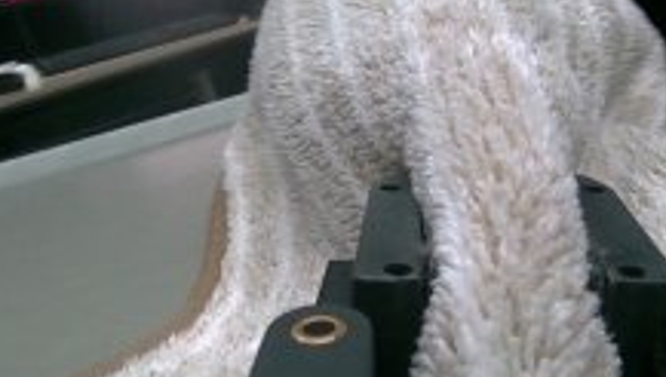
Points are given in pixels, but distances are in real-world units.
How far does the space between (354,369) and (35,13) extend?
1711mm

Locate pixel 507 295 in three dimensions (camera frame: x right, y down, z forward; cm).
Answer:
(2.1, 1.3, 7.9)

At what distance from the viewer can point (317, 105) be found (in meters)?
0.143

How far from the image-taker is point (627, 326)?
7.5 centimetres

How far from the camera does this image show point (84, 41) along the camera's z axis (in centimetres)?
164.3

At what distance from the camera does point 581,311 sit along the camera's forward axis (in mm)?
76

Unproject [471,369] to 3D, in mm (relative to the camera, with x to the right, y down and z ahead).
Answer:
(16, 21, 74)

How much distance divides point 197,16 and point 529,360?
5.710 ft

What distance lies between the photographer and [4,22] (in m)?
1.572

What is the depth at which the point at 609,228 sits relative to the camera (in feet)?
0.285

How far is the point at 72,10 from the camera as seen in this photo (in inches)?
63.58

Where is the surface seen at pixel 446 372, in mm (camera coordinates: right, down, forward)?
(13, 21, 75)

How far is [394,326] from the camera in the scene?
0.080 metres

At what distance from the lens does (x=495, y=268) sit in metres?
0.082
